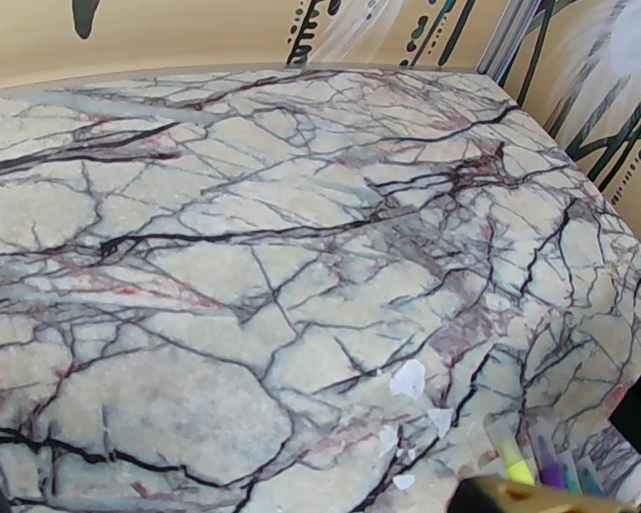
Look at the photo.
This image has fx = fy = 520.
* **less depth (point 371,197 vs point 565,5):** point 371,197
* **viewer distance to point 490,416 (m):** 0.35
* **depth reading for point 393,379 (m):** 0.34
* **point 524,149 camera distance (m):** 0.65
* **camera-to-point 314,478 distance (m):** 0.28
